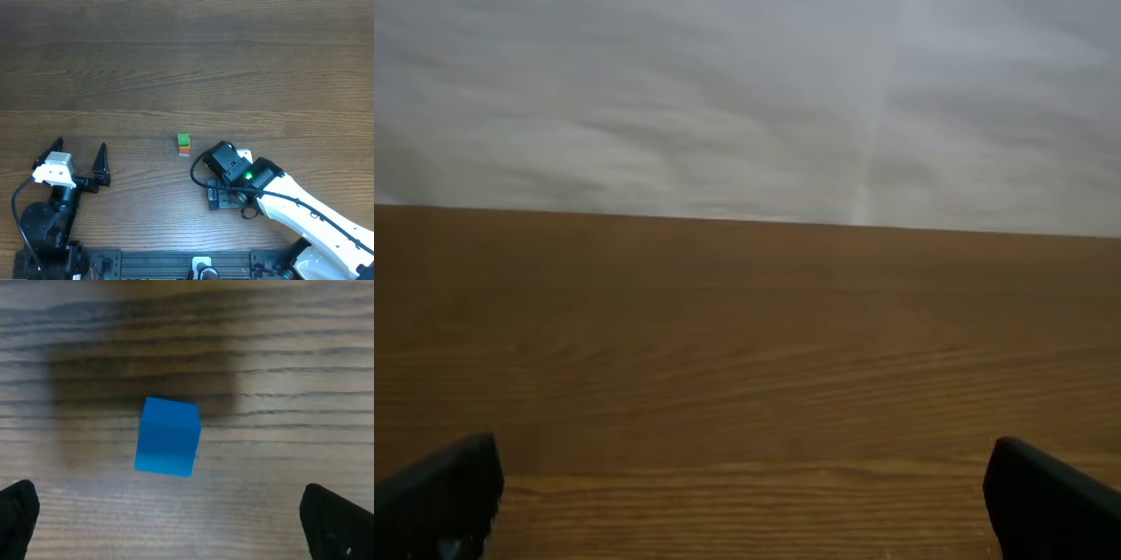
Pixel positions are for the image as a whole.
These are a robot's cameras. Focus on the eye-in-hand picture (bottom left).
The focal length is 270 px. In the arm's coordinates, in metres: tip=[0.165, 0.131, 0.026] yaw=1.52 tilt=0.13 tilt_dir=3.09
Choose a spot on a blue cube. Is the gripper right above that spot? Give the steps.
Blue cube: at (168, 437)
Spot straight below the gripper: (168, 474)
Error right in the picture: about 0.000 m
Error up in the picture: about 0.016 m
Picture right, in the arm's axes = (cos(yaw), sin(yaw)) = (cos(1.52), sin(1.52)) = (0.051, 0.999)
Picture up, in the arm's axes = (-sin(yaw), cos(yaw)) = (-0.999, 0.051)
Move = error right * picture right + error up * picture up = 0.000 * (0.051, 0.999) + 0.016 * (-0.999, 0.051) = (-0.016, 0.001) m
Goal = tip + move = (0.165, 0.131) + (-0.016, 0.001) = (0.149, 0.132) m
Distance to move = sqrt((-0.016)^2 + 0.001^2) = 0.016 m
Lined up (within 0.02 m)? 0.016 < 0.02, so yes
